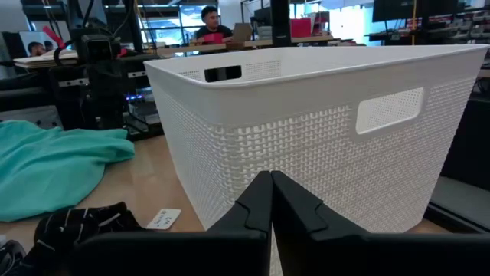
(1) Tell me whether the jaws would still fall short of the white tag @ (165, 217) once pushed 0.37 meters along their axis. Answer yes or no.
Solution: no
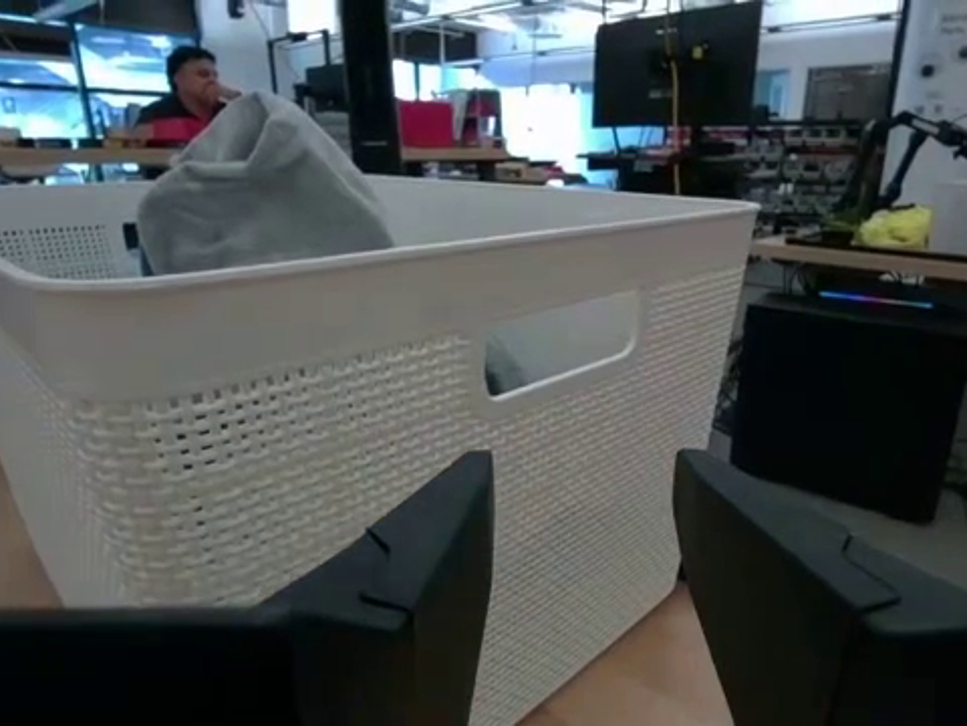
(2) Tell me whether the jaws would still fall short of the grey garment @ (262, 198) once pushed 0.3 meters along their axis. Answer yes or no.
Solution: no
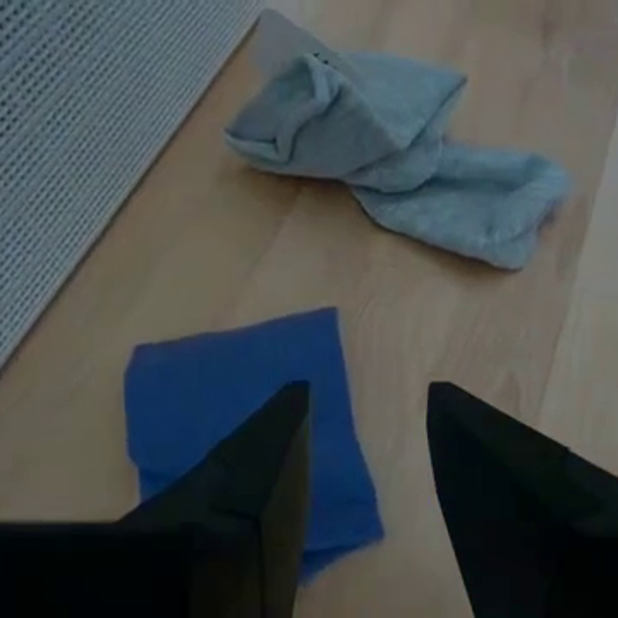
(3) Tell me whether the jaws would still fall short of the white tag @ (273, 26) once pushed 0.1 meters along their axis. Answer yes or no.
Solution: yes
